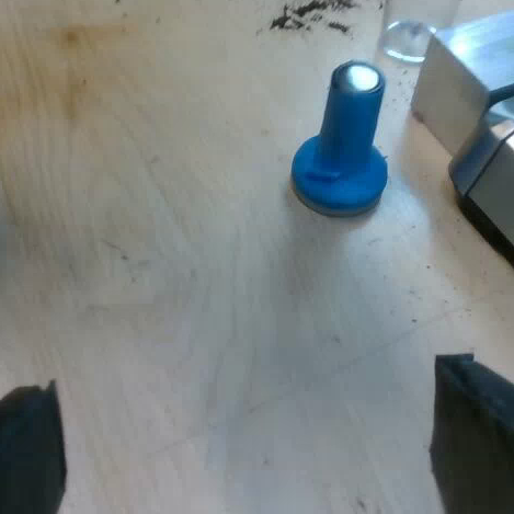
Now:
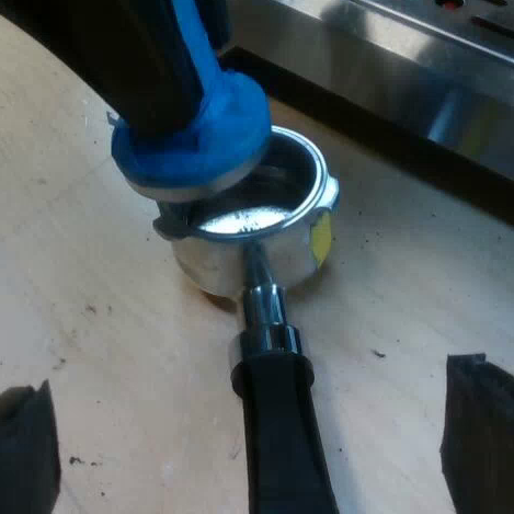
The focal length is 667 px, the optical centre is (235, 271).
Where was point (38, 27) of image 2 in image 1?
moved
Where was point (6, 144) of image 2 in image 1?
[309, 284]
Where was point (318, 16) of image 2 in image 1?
out of view
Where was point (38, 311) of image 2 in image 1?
[314, 487]
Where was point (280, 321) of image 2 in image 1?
out of view
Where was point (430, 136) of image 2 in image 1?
out of view
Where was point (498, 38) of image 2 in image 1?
out of view
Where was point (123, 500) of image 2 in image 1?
out of view
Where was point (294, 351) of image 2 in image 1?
out of view
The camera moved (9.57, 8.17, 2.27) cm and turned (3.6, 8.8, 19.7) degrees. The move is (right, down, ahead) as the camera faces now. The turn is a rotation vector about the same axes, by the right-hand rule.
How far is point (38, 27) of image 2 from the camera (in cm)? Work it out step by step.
Same point in image 1: it moved, so can't triangulate
Estimated depth ≈ 16.7 cm
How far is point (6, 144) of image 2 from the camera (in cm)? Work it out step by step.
Same point in image 1: (309, 284)
Lens distortion: small
Corrected for the turn = (309, 284) rotated by (-3.6, -8.8, -19.7) degrees = (215, 317)
Shift in x = 215 − 6 = 209 px
Pixels from centre = 215 − 235 = -20 px
Depth = (focal length × move right − pixels from centre × move ahead) ÷ shift = (667 × 9.57 − (-20) × 2.27) ÷ 209 = (6383.19 − (-45.4)) ÷ 209 = 6428.59 ÷ 209 = 30.8 cm
